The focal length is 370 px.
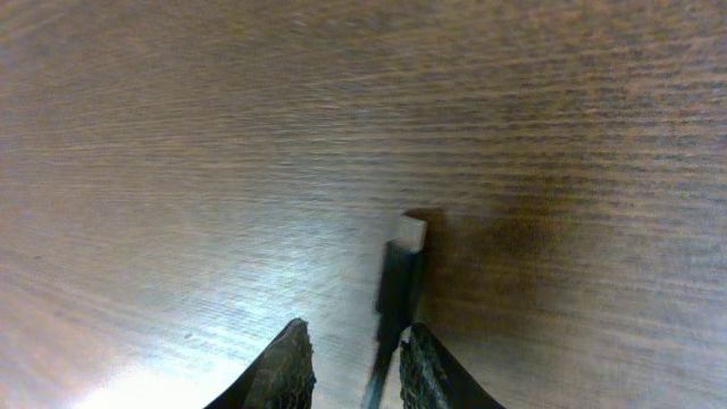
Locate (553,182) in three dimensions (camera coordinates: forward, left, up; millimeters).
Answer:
(72, -38, 4)

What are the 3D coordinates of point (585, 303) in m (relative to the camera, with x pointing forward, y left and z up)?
(0.075, -0.046, -0.021)

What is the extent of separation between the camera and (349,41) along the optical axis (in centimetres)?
8.7

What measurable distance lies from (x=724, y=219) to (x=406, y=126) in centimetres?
5.9

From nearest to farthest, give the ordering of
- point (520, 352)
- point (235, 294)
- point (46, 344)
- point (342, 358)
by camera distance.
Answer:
point (520, 352)
point (342, 358)
point (235, 294)
point (46, 344)

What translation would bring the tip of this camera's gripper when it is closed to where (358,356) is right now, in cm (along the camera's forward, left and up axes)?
(1.9, 0.0, -1.2)

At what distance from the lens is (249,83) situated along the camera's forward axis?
108mm

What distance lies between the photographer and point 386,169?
0.298 feet

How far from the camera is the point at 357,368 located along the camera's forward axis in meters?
0.115

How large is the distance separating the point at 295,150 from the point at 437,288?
2.12 inches

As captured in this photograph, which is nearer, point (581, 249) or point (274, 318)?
point (581, 249)

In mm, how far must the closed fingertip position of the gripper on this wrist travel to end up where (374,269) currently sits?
18

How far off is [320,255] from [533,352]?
6.1 centimetres

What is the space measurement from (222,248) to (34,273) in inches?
9.42

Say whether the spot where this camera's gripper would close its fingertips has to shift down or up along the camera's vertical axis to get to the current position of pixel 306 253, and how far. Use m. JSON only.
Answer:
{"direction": "up", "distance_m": 0.019}

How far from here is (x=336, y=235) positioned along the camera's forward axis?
0.105 m

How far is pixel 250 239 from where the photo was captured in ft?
0.414

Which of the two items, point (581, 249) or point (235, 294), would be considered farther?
point (235, 294)

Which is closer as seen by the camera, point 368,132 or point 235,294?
point 368,132

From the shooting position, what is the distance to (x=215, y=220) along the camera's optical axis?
0.440ft

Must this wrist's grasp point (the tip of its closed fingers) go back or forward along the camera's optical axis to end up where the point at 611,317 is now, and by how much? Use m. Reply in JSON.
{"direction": "back", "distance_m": 0.022}

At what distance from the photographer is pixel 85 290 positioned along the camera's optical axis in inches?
8.88

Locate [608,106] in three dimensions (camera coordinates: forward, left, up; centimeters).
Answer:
(6.4, -4.4, 1.7)

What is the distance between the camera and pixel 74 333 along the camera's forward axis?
10.23 inches

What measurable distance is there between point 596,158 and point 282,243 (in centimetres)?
8.8

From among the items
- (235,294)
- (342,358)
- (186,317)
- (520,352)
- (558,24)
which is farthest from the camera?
(186,317)
